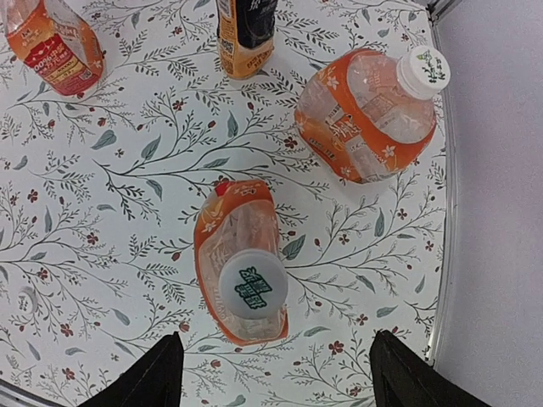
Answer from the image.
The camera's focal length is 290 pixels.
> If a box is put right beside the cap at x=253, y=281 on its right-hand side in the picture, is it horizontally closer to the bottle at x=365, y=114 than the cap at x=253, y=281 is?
yes
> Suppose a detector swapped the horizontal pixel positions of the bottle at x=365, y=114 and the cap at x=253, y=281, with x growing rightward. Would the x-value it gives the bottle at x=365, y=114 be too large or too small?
too small
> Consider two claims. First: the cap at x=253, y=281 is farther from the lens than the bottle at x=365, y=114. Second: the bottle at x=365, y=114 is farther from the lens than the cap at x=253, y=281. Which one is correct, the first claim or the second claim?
the second claim
